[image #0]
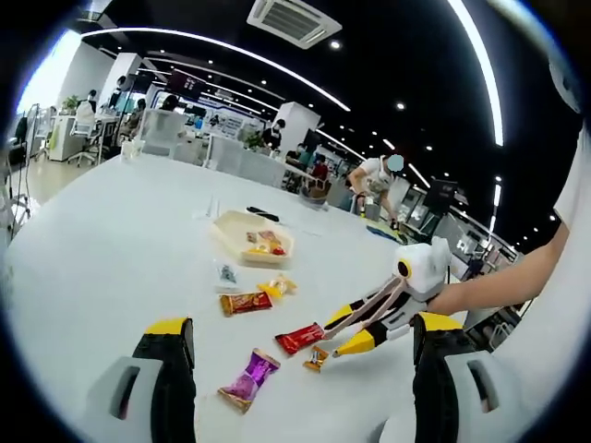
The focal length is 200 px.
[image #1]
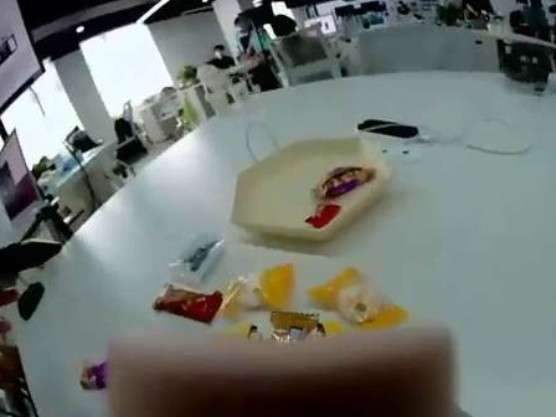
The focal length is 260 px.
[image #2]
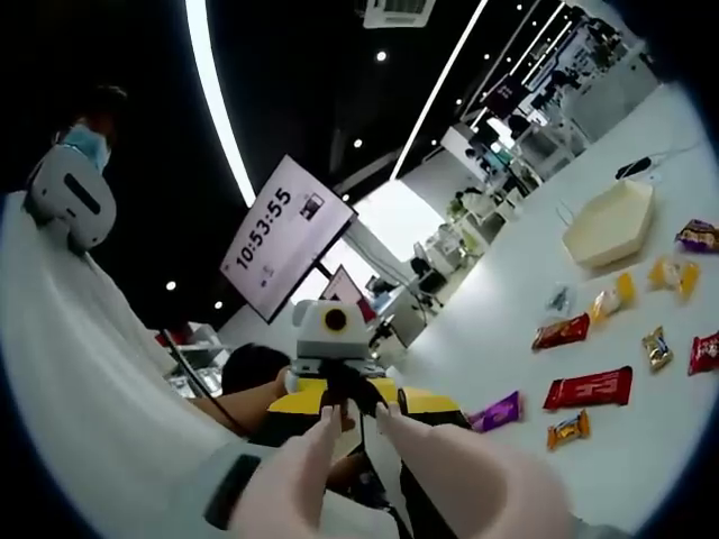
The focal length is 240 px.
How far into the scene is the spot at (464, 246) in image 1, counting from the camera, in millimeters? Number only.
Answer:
206
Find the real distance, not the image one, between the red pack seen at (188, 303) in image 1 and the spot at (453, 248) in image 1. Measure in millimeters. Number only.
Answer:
271
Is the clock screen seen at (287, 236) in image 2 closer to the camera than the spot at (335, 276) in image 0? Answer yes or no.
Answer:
no
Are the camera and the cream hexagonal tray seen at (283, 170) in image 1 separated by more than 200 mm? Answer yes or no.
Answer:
yes
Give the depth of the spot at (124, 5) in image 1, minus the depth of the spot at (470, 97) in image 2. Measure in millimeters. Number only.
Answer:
-1222
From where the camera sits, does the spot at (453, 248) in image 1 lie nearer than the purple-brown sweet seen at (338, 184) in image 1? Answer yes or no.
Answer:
yes
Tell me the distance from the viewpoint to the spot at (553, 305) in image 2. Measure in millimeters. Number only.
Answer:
261
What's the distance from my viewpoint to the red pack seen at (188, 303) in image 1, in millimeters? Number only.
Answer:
249
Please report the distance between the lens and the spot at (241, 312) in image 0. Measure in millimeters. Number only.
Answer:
272
